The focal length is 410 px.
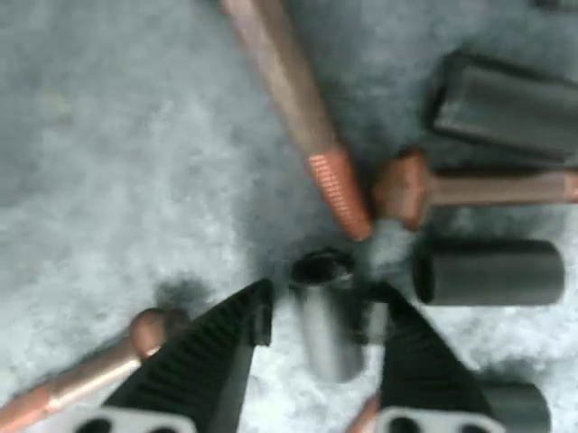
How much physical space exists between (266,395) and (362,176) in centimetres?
8.3

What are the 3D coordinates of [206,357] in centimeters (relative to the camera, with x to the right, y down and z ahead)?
(-2.1, 3.2, 9.2)

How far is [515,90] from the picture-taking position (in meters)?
0.093

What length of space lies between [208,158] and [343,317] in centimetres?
5.7

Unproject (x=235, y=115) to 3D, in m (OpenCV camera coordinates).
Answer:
(-0.016, -0.026, 0.103)

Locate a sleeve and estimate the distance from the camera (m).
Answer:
[328, 336], 0.114 m

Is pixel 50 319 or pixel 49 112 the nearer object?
pixel 49 112

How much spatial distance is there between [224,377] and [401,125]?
2.96 inches

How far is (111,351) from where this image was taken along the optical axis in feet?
0.407

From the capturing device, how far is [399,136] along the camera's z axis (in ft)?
0.356

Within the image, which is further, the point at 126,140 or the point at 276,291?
the point at 276,291

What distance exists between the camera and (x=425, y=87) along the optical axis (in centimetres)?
10.3

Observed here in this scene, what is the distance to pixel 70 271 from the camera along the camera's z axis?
11.8cm

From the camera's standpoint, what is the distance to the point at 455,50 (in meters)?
0.100

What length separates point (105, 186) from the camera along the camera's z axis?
0.356 ft

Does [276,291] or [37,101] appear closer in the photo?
[37,101]

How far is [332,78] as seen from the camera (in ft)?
0.333

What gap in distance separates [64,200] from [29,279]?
0.094 feet
